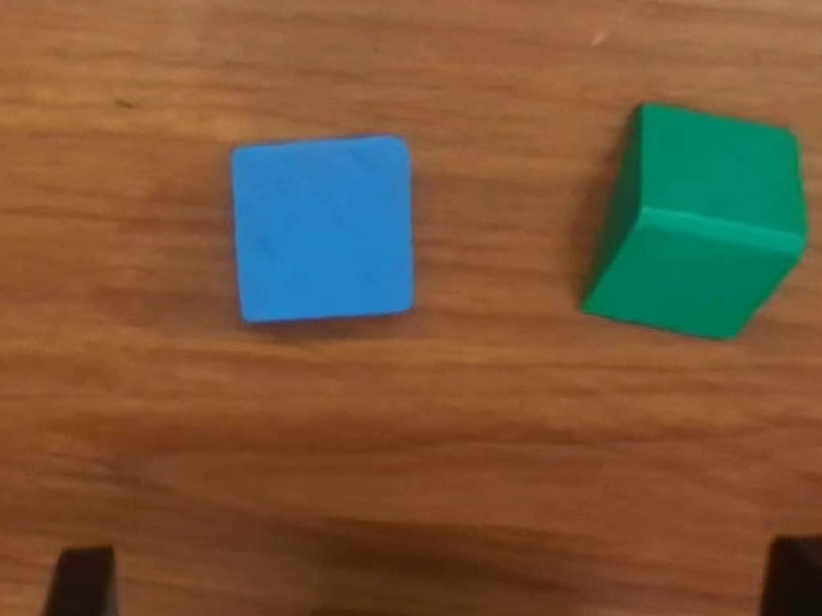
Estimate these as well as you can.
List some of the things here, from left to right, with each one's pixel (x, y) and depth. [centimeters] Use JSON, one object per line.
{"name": "blue cube block", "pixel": [323, 227], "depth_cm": 19.7}
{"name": "green block", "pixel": [706, 218], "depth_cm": 20.4}

